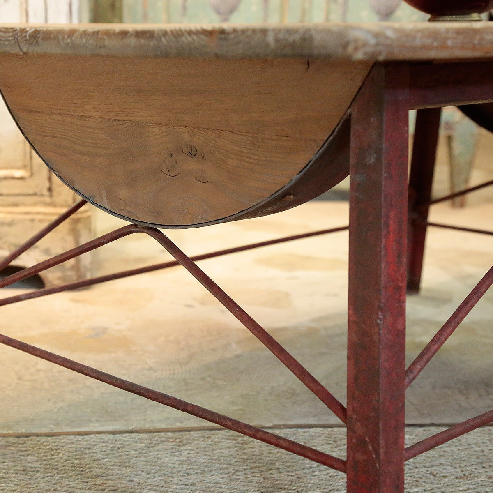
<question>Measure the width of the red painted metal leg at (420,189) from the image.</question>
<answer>0.2 ft</answer>
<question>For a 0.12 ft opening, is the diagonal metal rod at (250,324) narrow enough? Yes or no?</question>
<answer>yes</answer>
